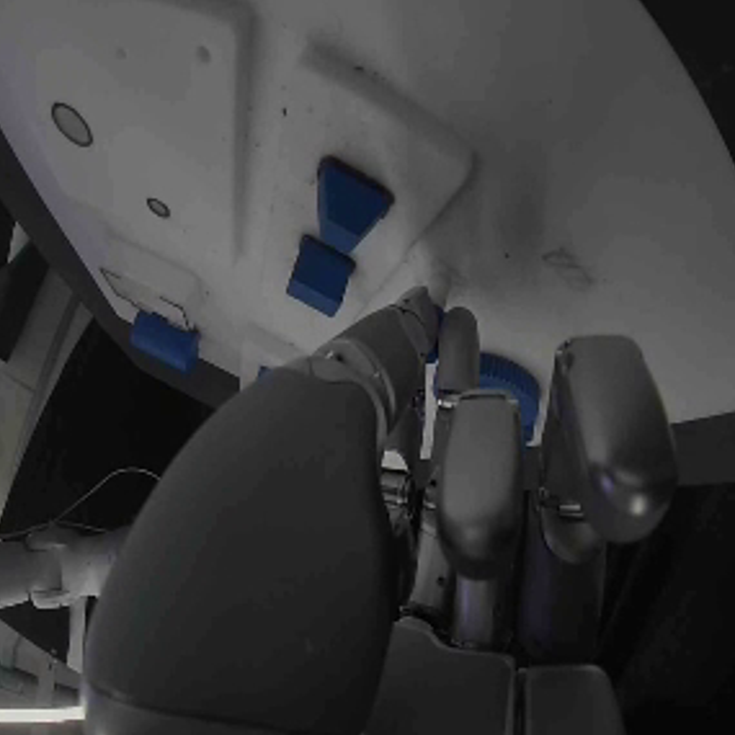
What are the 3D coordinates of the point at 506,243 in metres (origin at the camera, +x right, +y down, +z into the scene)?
(0.046, -0.033, 0.109)

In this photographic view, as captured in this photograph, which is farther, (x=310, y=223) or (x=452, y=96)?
(x=310, y=223)

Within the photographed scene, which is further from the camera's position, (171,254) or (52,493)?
(52,493)

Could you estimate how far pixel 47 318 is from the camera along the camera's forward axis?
125.3cm

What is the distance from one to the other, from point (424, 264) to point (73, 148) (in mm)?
157

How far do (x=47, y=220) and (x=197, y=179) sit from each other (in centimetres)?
22.2

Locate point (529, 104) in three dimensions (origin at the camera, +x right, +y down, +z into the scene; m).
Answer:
(0.040, -0.051, 0.072)

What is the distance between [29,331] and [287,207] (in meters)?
1.902

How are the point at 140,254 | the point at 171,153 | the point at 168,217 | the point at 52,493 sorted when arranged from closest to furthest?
the point at 171,153 → the point at 168,217 → the point at 140,254 → the point at 52,493

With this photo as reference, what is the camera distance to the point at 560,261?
0.339 feet

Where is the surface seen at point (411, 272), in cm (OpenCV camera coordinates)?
(1.7, -3.0, 13.7)

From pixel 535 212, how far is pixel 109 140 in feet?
0.501

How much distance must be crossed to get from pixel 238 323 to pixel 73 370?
1.695 metres

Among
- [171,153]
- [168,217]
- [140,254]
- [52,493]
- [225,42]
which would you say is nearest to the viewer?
[225,42]

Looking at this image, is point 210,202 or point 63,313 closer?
point 210,202

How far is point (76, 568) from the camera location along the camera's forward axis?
406 millimetres

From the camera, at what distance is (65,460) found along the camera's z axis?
120.1cm

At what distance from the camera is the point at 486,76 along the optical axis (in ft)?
0.234

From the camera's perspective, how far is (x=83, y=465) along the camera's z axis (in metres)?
1.214

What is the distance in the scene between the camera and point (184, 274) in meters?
0.198

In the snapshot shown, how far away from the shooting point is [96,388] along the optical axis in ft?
4.294

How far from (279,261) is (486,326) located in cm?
9.1

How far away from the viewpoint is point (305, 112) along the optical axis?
8.4 cm
